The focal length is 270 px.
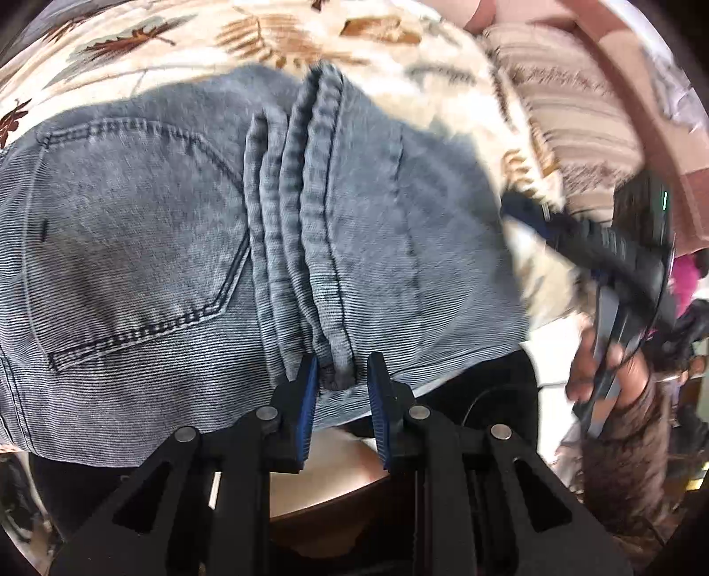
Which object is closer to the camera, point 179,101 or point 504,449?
point 504,449

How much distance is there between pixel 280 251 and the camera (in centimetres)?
12.2

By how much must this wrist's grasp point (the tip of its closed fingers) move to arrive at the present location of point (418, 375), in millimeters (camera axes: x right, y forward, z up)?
(42, 11, -12)

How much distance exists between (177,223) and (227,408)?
8.7cm

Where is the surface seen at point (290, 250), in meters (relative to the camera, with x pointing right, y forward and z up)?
(-0.024, 0.121, 0.018)

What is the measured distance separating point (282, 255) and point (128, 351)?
0.276 ft

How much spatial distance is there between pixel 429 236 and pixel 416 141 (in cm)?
7.8

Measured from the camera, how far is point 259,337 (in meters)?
0.117

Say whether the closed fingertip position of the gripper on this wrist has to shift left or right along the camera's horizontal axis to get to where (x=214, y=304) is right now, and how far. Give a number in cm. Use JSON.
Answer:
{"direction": "left", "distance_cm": 5.6}

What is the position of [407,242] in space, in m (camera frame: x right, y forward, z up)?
(0.035, 0.145, 0.027)

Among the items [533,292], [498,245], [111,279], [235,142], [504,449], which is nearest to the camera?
[504,449]

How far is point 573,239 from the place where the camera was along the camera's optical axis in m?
0.126

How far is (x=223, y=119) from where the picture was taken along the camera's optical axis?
11.4 centimetres

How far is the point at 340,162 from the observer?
13.1 centimetres

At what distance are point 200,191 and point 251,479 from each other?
0.120 m

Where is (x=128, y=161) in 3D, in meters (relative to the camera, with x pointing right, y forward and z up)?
(-0.105, 0.090, 0.063)

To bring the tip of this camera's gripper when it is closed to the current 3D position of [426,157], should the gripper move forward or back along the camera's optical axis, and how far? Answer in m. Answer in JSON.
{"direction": "forward", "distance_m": 0.041}

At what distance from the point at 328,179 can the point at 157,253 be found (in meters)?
0.089

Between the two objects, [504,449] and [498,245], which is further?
[498,245]

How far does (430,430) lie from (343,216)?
0.331ft

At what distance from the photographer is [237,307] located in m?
0.115

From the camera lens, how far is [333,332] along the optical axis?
117mm

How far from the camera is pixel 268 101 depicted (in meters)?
0.124

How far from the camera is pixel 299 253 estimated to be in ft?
0.400

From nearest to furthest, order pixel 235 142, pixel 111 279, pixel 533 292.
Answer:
pixel 111 279
pixel 235 142
pixel 533 292

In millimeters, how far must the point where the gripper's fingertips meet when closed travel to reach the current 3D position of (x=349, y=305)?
30

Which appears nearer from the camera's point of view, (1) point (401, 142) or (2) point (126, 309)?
(2) point (126, 309)
